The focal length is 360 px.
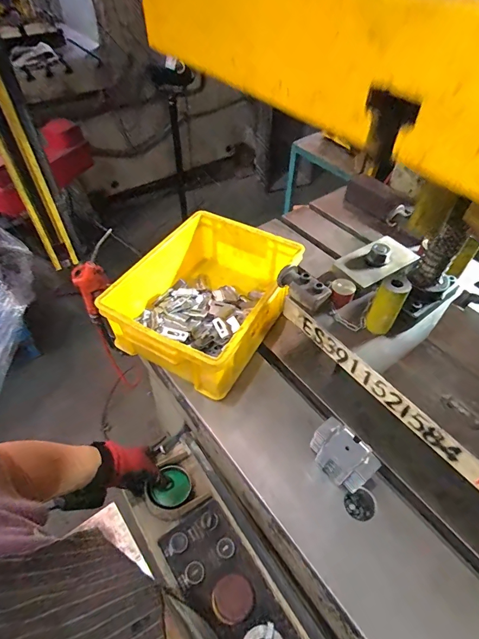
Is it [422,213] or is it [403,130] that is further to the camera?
[422,213]

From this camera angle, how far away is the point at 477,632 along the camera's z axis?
1.463 feet

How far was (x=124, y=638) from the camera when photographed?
0.248 metres

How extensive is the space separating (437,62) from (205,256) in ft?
2.273

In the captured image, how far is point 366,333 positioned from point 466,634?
0.396 metres

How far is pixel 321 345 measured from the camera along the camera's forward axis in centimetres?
61.4

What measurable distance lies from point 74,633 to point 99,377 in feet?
5.415

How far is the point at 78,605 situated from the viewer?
0.783 feet

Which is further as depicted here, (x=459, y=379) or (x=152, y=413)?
(x=152, y=413)

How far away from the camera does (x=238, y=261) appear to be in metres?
0.845

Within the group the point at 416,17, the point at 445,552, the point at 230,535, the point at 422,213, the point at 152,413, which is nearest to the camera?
the point at 416,17

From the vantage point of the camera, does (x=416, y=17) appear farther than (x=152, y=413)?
No

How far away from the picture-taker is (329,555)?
0.527m

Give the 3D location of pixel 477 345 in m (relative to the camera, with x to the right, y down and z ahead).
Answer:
(0.336, 0.037, 0.516)

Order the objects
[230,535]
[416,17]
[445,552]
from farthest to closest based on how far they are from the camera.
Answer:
[230,535] → [445,552] → [416,17]

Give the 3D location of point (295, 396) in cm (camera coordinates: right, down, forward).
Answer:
(9.9, 13.6, 64.1)

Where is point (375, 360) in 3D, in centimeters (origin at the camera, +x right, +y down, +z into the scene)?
(20.4, 6.1, 54.8)

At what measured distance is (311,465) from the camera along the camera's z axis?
585 mm

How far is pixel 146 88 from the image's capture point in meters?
1.766

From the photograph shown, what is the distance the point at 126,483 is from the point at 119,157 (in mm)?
2459

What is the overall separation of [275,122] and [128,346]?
2.441 meters

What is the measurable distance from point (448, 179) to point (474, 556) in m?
0.525

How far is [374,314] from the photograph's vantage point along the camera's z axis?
1.818 ft
